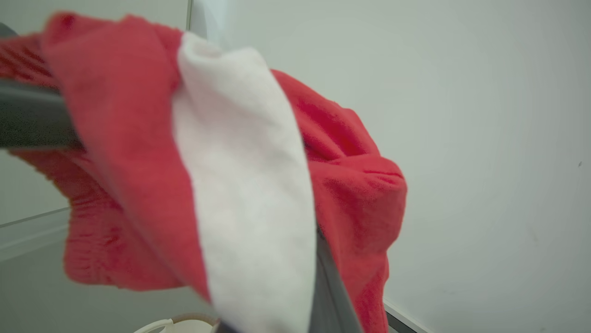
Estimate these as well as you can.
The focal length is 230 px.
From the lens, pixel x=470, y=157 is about 467 millimeters away.
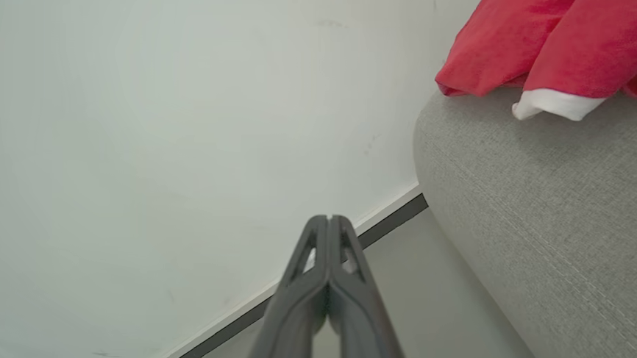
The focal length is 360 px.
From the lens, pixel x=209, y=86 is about 626 millimeters away.
